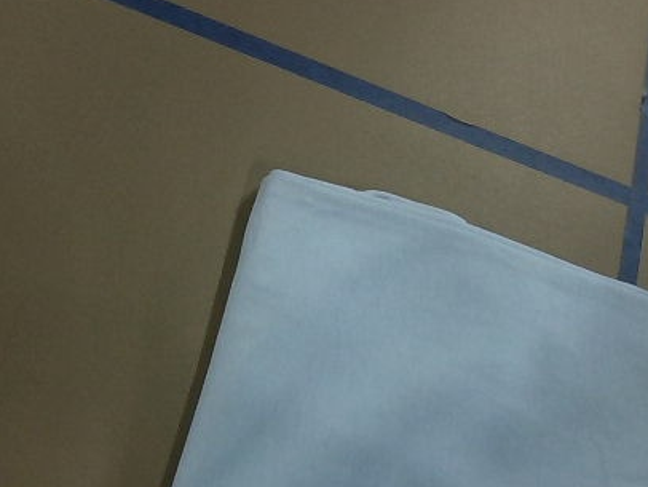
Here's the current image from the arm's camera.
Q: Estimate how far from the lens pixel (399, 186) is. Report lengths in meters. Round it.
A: 0.33 m
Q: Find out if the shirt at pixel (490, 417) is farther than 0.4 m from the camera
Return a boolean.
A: false
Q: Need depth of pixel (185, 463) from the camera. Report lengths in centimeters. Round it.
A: 27 cm
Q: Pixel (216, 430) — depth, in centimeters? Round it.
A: 27 cm
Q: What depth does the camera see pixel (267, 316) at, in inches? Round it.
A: 11 in
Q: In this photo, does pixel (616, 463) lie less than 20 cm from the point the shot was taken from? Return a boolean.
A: false
